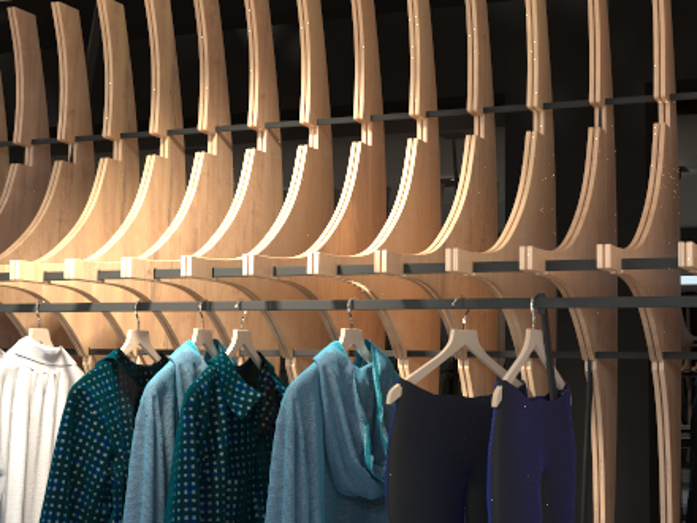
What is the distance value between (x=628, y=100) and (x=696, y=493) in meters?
2.56

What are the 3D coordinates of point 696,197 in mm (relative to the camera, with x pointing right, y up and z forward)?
(1509, 281, 6196)

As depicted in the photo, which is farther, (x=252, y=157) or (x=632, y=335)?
(x=632, y=335)

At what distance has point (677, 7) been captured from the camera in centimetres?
590

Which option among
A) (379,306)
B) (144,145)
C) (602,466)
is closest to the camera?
(379,306)

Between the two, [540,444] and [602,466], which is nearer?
[540,444]

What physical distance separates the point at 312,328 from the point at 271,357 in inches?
8.8

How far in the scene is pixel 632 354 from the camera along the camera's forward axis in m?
3.88

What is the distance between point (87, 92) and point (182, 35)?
6.47ft

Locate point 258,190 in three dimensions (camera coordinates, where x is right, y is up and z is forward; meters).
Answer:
(-0.29, 0.23, 4.49)

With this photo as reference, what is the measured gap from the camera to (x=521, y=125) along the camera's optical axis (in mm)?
6114

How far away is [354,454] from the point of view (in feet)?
11.5

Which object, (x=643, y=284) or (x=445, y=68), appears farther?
(x=445, y=68)

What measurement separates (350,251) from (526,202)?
0.56m

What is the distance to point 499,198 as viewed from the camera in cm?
653

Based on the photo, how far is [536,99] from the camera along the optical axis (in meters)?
4.14

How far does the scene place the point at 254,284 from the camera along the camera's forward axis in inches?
158

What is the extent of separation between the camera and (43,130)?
496 centimetres

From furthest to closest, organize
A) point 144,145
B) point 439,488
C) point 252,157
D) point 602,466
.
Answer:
point 144,145
point 252,157
point 602,466
point 439,488

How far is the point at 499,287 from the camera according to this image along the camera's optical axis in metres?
3.73

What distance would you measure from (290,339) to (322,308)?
1.98 feet

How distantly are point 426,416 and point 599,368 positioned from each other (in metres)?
0.77

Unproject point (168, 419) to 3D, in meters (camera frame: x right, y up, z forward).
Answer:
(-0.46, -0.40, 3.57)
